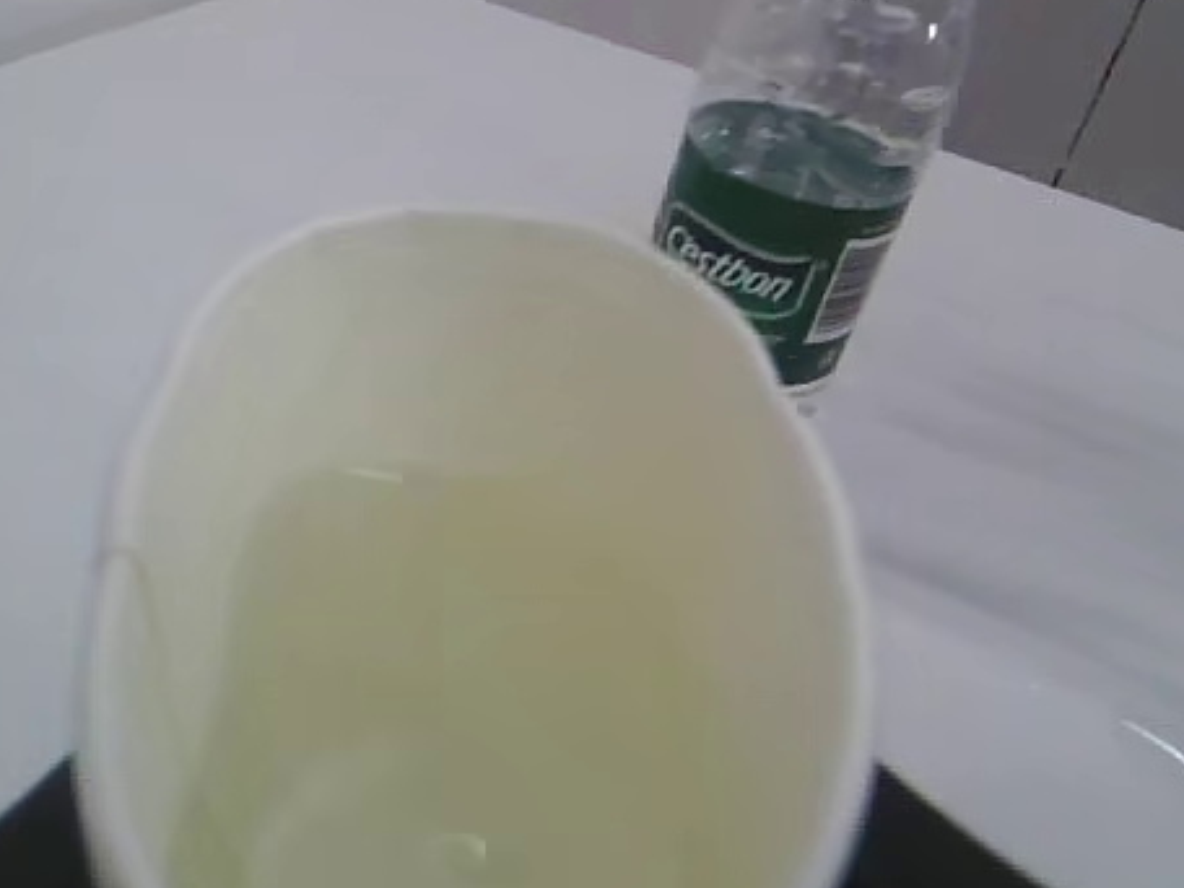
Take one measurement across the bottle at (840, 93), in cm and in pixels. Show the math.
Real size ≈ 5.7 cm
Edge pixels: (715, 41), (940, 136)
Size in the image = sqrt((940 - 715)^2 + (136 - 41)^2) = 244 px
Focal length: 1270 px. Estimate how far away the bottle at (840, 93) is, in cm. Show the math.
Depth = focal length * real size / size in the image = 1270 * 5.7 / 244 = 29.7 cm
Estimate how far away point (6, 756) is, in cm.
22.3
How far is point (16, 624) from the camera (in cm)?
24.7
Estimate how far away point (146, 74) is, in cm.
47.6
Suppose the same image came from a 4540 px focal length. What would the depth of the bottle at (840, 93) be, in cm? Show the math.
Depth = focal length * real size / size in the image = 4540 * 5.7 / 244 = 106.1 cm
